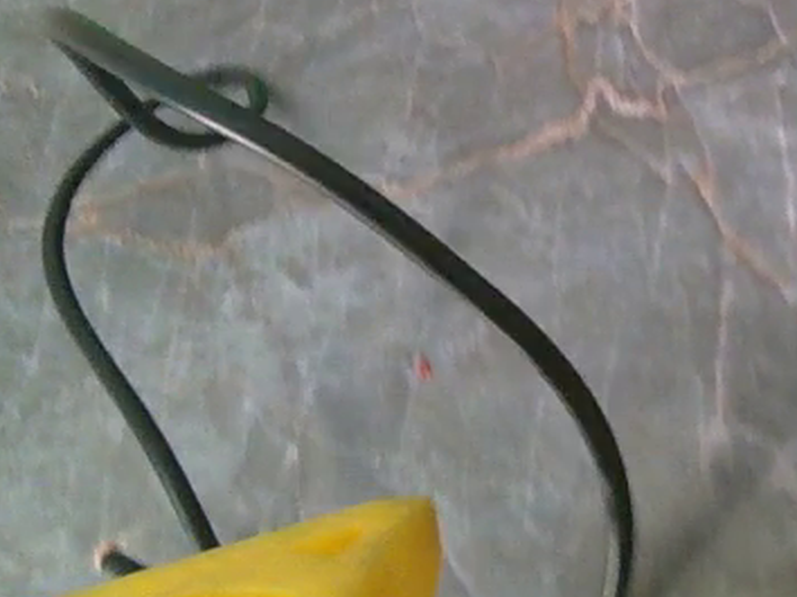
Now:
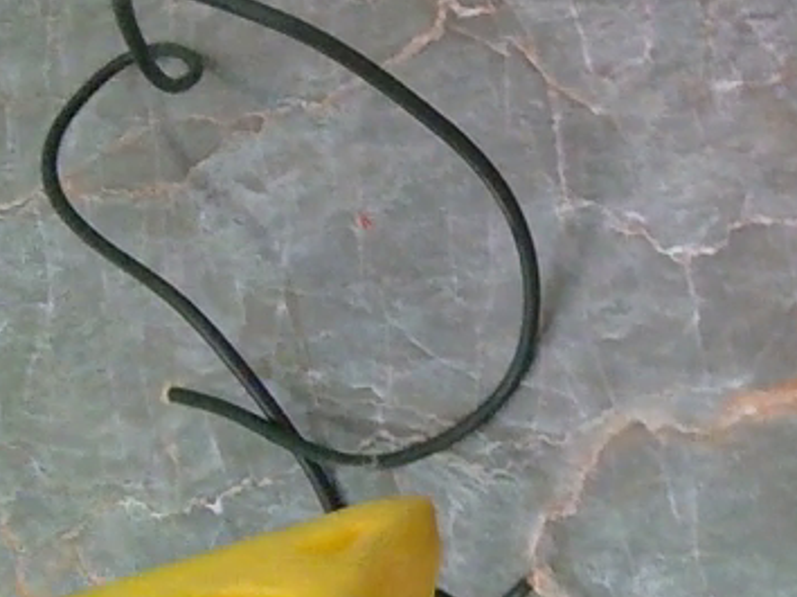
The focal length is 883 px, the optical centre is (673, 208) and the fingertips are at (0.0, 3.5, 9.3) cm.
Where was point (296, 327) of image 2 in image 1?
[301, 488]
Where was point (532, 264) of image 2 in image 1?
[624, 516]
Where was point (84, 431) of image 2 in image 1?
[24, 540]
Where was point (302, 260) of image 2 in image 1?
[332, 396]
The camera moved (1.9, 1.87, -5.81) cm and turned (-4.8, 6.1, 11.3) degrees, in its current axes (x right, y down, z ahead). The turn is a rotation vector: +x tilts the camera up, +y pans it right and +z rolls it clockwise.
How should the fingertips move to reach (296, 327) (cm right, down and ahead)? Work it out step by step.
In image 1: (301, 488)
Lens distortion: small
With the camera's turn undone = (301, 488) rotated by (4.8, -6.1, -11.3) degrees = (255, 498)
Disparity in y = 498 - 327 = 171 px
Pixels from centre = 498 - 208 = 290 px
Depth = (focal length × move down - pixels from centre × move ahead) / disparity = (883 × 1.87 - 290 × (-5.81)) / 171 = (1651.21 - (-1684.9)) / 171 = 3336.11 / 171 = 19.5 cm
Right of the camera = (x - centre x) × depth / focal length = (296 - 673) × 19.5 / 883 = -8.3 cm
Down from the camera = (y - centre y) × depth / focal length = (327 - 208) × 19.5 / 883 = 2.6 cm
From the fingertips = (right, down, depth) - fingertips = (-8.3, 2.6, 19.5) - (0.0, 3.5, 9.3) = (-8.3, -0.9, 10.2) cm
Is that point where the fingertips would close? no
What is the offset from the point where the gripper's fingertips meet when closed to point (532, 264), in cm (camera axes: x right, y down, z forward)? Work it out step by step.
In image 1: (624, 516)
Lens distortion: small
With the camera's turn undone = (624, 516) rotated by (4.8, -6.1, -11.3) degrees = (585, 450)
Disparity in y = 450 - 264 = 186 px
Pixels from centre = 450 - 208 = 242 px
Depth = (focal length × move down - pixels from centre × move ahead) / disparity = (883 × 1.87 - 242 × (-5.81)) / 186 = (1651.21 - (-1406.02)) / 186 = 3057.23 / 186 = 16.4 cm
Right of the camera = (x - centre x) × depth / focal length = (532 - 673) × 16.4 / 883 = -2.6 cm
Down from the camera = (y - centre y) × depth / focal length = (264 - 208) × 16.4 / 883 = 1.0 cm
From the fingertips = (right, down, depth) - fingertips = (-2.6, 1.0, 16.4) - (0.0, 3.5, 9.3) = (-2.6, -2.5, 7.1) cm
Is that point where the fingertips would close? no
